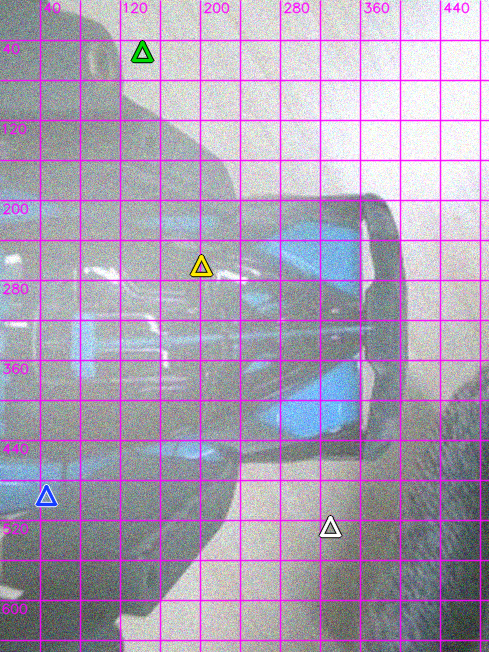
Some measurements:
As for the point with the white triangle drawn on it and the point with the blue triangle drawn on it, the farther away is the point with the white triangle drawn on it.
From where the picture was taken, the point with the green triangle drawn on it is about 129 millimeters away.
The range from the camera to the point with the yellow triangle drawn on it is 94 millimeters.
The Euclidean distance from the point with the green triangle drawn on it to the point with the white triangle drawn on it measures 157 millimeters.
